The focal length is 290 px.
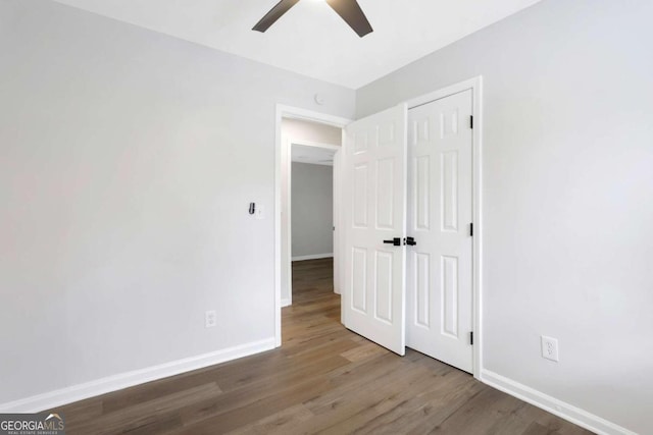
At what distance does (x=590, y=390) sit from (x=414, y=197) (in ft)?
5.36

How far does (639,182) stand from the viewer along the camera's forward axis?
1488mm

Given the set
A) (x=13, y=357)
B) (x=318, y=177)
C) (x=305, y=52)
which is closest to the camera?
(x=13, y=357)

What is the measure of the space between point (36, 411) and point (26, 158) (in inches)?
61.5

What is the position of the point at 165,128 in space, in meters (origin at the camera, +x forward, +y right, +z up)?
(2.19, -1.22, 0.67)

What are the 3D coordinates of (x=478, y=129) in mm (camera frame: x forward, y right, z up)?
(2102, 1103, 639)

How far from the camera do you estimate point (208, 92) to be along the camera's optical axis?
236 centimetres

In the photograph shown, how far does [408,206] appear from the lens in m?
2.59

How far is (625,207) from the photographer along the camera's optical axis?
5.00 feet

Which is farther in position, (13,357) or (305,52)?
(305,52)

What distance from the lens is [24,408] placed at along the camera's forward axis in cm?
175

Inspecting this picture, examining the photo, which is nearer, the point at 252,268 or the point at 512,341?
the point at 512,341

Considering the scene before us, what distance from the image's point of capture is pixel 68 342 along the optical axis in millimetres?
1884

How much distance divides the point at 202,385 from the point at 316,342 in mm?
1046

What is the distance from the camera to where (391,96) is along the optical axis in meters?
2.79

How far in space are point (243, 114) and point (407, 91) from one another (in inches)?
58.7

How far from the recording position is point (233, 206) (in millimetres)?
2471

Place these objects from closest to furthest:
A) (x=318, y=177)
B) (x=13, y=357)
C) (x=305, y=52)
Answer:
1. (x=13, y=357)
2. (x=305, y=52)
3. (x=318, y=177)

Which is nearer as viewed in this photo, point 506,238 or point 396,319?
point 506,238

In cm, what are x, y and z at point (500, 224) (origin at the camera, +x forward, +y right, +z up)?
(201, 121, -5)

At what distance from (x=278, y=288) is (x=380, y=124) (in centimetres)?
181

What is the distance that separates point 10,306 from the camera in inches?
68.6

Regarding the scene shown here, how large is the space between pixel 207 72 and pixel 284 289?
105 inches
